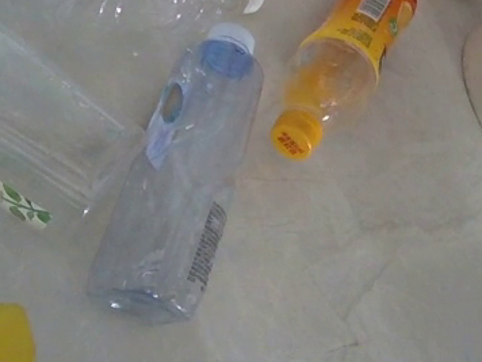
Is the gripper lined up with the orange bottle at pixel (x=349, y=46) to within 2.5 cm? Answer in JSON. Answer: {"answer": false}
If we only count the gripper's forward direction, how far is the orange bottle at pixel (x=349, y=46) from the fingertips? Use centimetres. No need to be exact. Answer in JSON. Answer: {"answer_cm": 29}
